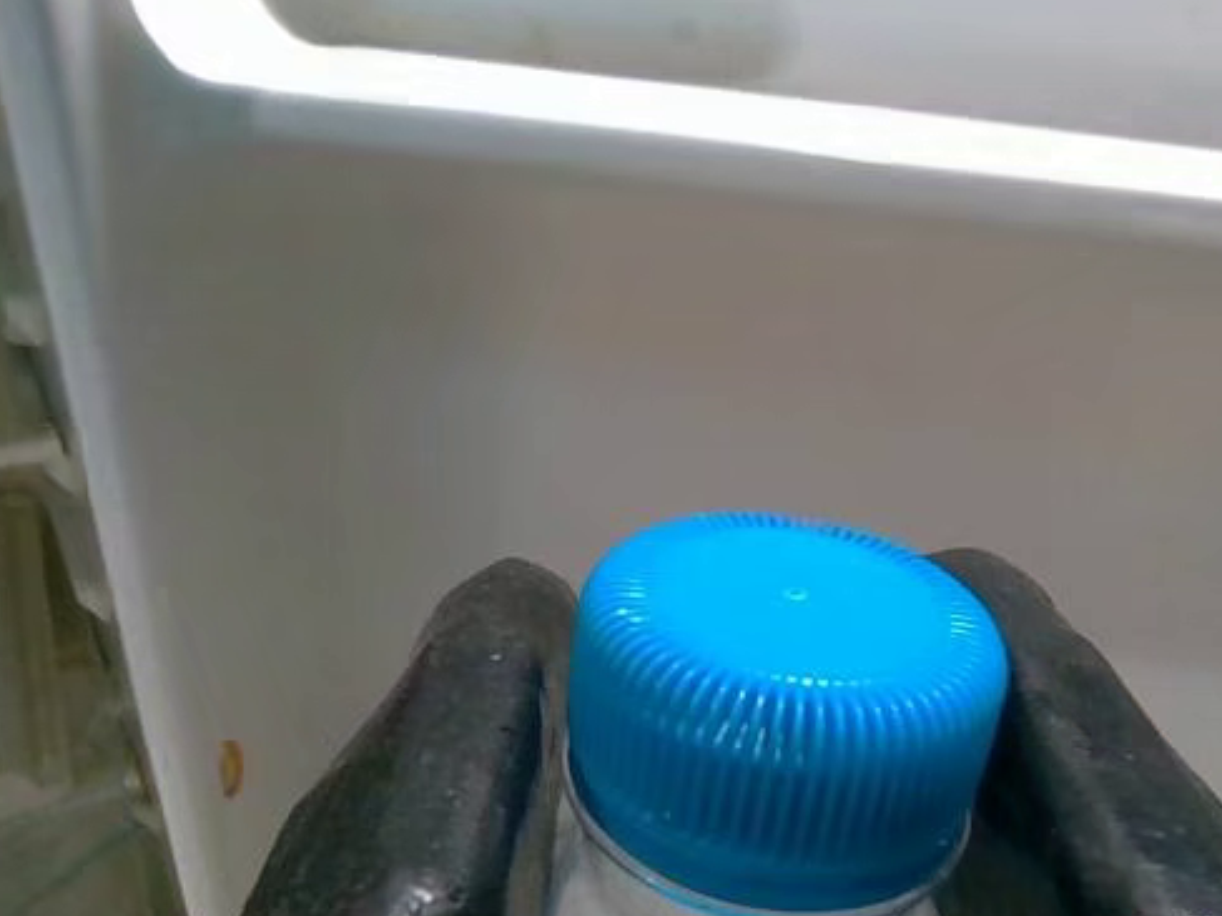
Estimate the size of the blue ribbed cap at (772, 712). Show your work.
Actual size ≈ 2.9 cm
Opposite edges: (572, 672), (988, 755)
Size in the image = √((988 - 572)² + (755 - 672)²) = 424 px
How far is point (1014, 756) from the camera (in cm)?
6.7
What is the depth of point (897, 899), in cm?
6.7
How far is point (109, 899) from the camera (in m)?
0.53
